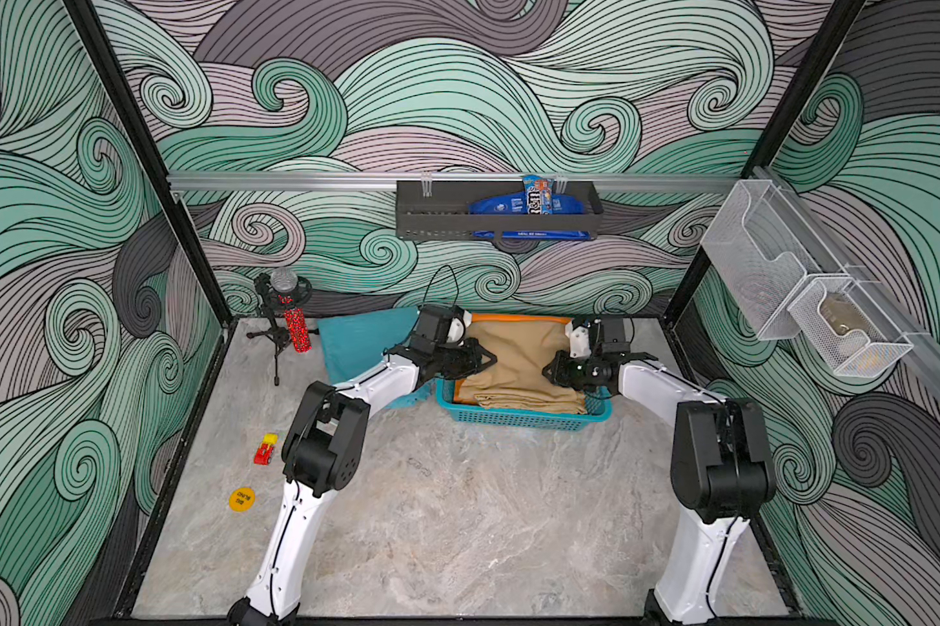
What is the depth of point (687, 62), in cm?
83.1
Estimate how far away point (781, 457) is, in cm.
89.9
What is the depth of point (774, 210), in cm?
87.0
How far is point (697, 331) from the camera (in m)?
1.172
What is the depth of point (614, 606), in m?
0.798
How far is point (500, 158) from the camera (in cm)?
95.6
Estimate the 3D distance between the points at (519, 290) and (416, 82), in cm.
55.9
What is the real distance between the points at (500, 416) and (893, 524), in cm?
61.4
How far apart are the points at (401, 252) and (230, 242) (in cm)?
40.4
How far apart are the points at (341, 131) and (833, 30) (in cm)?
84.5
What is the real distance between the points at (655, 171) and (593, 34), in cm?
30.7
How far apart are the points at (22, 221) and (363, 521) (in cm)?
70.9
